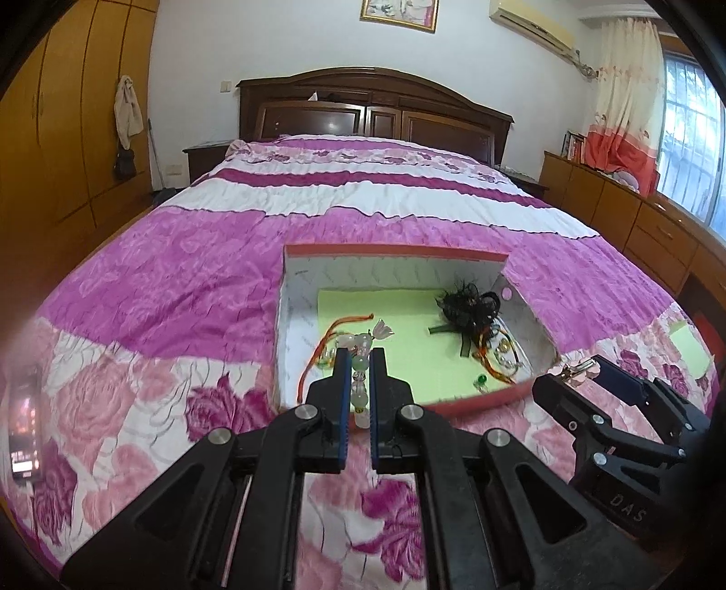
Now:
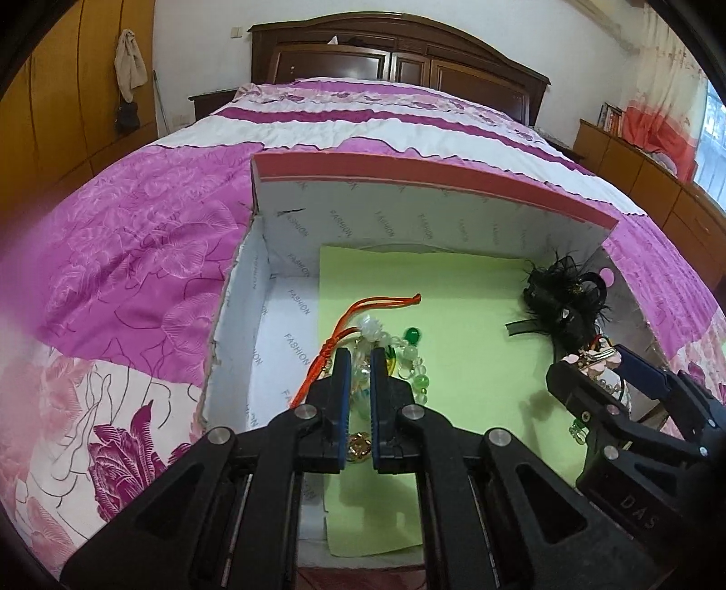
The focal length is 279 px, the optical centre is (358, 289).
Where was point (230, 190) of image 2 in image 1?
[254, 253]
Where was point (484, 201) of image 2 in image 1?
[406, 259]
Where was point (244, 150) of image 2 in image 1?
[252, 217]
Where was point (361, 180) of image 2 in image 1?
[338, 255]
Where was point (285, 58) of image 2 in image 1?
[270, 114]
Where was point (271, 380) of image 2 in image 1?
[296, 358]
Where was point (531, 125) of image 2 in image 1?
[497, 164]
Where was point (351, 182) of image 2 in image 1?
[333, 256]
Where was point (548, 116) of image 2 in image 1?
[513, 153]
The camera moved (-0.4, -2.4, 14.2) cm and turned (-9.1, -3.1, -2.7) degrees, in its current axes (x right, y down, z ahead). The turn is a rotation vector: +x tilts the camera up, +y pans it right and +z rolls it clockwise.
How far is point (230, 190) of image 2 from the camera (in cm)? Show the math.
In image 1: (254, 253)
Lens distortion: too large to triangulate
Estimated depth ≈ 23.6 cm
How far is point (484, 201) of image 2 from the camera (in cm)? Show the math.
In image 1: (406, 259)
Lens distortion: too large to triangulate
Estimated depth ≈ 14.9 cm
